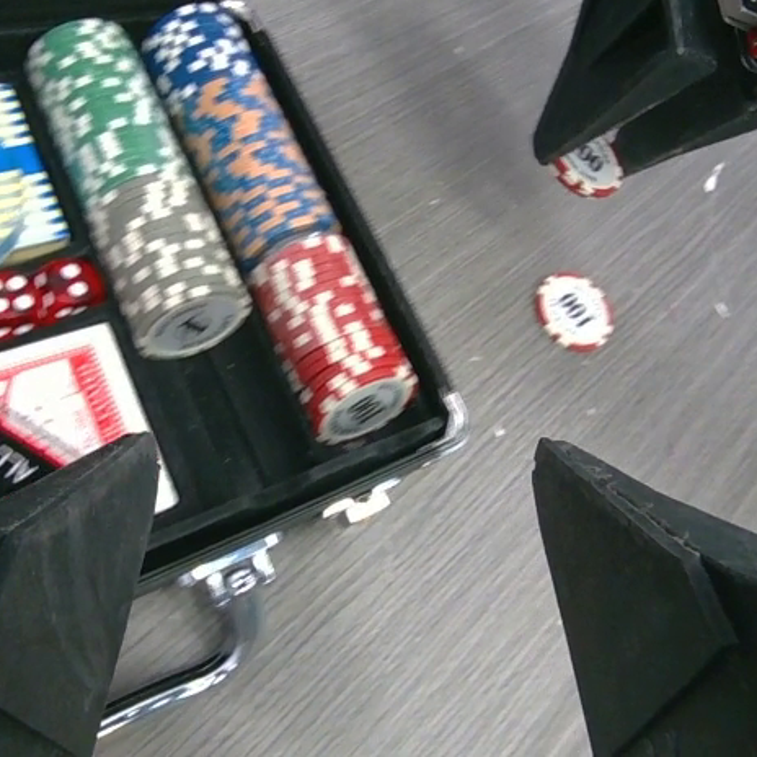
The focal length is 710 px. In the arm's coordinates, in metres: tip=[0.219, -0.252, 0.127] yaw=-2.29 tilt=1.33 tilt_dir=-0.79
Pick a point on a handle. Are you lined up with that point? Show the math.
Handle: at (232, 576)
Spot straight below the gripper: (268, 531)
Gap right in the image ≈ -0.009 m
Gap up in the image ≈ -0.013 m
Image right, in the arm's axes = (cos(yaw), sin(yaw)) = (cos(-2.29), sin(-2.29)) = (-0.659, -0.752)
Image up, in the arm's axes = (-sin(yaw), cos(yaw)) = (0.752, -0.659)
Move = gap right × image right + gap up × image up = -0.009 × (-0.659, -0.752) + (-0.013) × (0.752, -0.659) = (-0.004, 0.015) m
Target = tip + move = (0.219, -0.252) + (-0.004, 0.015) = (0.215, -0.237) m
Distance to move = √((-0.004)² + 0.015²) = 0.016 m
Lined up (within 0.02 m)? 0.016 < 0.02, so yes
